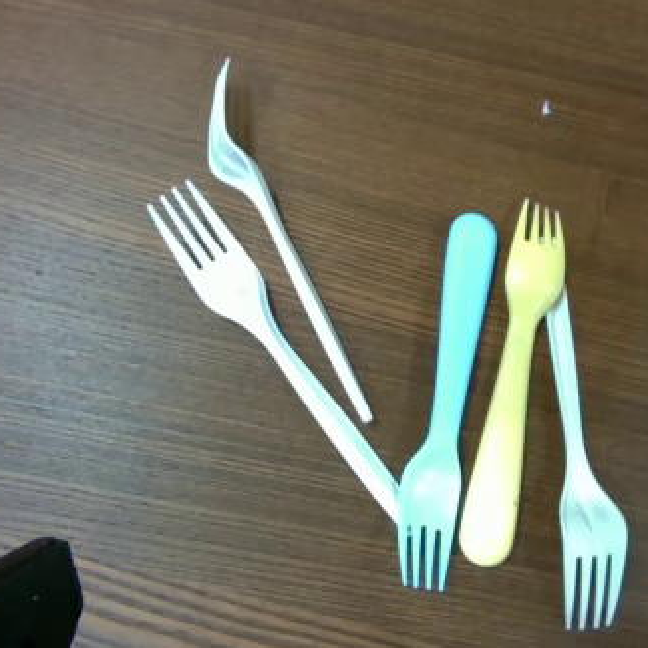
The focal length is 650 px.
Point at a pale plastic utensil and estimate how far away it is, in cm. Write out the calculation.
Pixel: (432, 476)
Edges: (415, 588), (471, 214)
Size in pixels = sqrt((471 - 415)^2 + (588 - 214)^2) = 378 px
Physical size ≈ 15.9 cm
Distance = focal length * physical size / size in pixels = 650 * 15.9 / 378 = 27.3 cm
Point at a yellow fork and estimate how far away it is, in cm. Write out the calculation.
Pixel: (533, 269)
Edges: (483, 565), (546, 209)
Size in pixels = sqrt((546 - 483)^2 + (565 - 209)^2) = 362 px
Physical size ≈ 15.9 cm
Distance = focal length * physical size / size in pixels = 650 * 15.9 / 362 = 28.5 cm
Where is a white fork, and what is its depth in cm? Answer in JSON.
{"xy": [595, 529], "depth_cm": 26.2}
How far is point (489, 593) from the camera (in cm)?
25.8
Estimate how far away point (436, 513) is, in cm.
25.9
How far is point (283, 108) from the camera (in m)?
0.295
